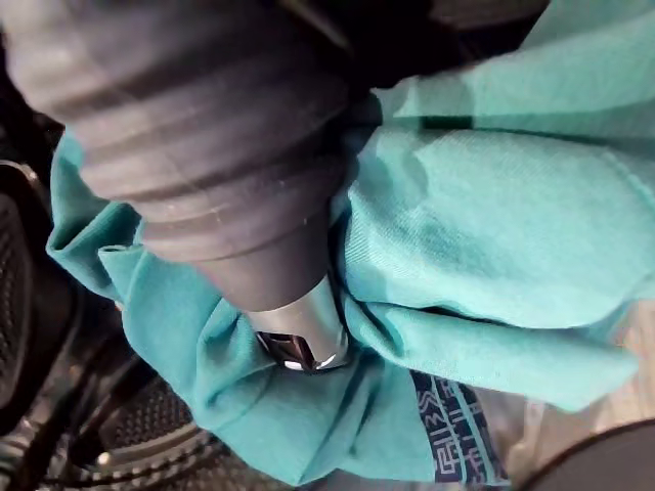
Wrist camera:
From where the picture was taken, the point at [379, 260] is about 8 centimetres away.
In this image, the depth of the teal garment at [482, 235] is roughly 6 centimetres.
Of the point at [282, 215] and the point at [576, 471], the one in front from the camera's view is the point at [282, 215].
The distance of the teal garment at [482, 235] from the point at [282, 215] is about 4 centimetres.
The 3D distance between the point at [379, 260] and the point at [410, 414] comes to 7 centimetres.
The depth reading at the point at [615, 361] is 7 centimetres.
